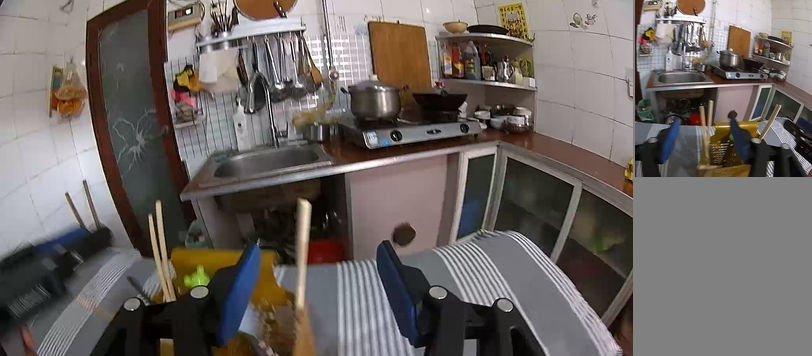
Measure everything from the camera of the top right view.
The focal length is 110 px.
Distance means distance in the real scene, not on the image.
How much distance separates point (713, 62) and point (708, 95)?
0.54 meters

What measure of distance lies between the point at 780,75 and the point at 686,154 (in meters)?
1.75

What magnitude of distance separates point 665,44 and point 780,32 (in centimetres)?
202.0

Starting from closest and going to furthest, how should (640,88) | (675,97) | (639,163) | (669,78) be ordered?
(639,163)
(675,97)
(669,78)
(640,88)

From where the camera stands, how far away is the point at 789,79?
1.68 m

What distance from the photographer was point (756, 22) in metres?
1.58

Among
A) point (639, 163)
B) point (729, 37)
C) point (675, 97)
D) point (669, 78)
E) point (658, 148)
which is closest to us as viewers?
point (658, 148)

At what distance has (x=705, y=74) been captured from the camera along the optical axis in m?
1.18

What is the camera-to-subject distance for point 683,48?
1057 mm

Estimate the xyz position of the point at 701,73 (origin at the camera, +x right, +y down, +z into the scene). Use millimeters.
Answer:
(-244, -168, 1158)

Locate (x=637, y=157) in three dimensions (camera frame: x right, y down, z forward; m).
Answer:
(-0.063, 0.054, 0.047)

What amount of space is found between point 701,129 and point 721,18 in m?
1.43

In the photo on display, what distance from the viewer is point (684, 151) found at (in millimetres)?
269

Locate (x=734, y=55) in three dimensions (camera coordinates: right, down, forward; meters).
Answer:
(0.129, -0.356, 1.108)

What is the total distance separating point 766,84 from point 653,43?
57.91 inches

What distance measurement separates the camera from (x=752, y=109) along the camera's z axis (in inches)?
54.27

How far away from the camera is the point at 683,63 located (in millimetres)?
1143

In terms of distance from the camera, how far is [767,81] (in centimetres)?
142.9

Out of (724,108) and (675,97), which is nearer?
(675,97)

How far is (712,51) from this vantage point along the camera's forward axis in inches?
53.27

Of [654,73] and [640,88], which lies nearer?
[654,73]

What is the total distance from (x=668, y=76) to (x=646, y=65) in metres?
0.38

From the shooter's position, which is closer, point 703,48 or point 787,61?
point 703,48
